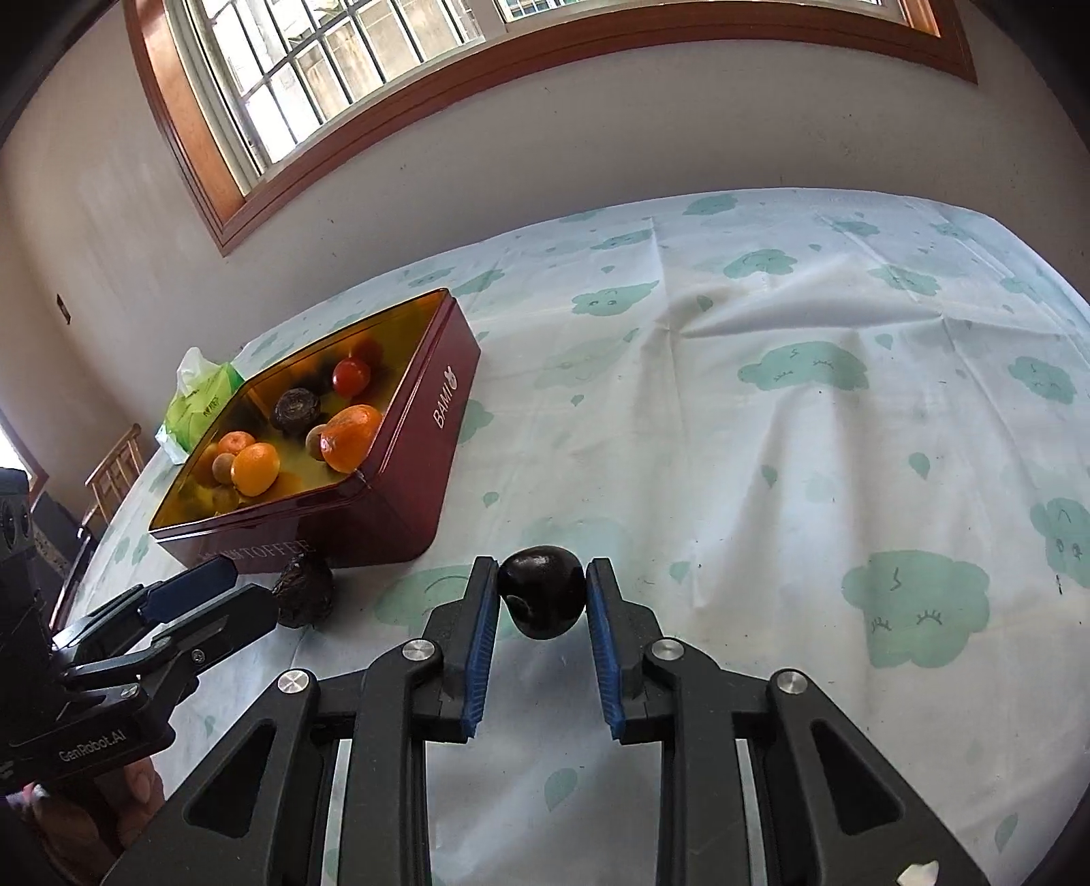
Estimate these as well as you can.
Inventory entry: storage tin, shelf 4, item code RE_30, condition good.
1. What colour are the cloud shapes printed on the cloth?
The cloud shapes are pale green.
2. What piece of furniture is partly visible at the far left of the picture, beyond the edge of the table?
A wooden chair
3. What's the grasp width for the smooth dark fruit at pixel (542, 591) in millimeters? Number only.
24
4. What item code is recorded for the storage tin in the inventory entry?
RE_30
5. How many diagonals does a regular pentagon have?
Five diagonals
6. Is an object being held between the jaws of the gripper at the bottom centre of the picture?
Yes, it is.
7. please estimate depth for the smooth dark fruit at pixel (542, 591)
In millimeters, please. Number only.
110
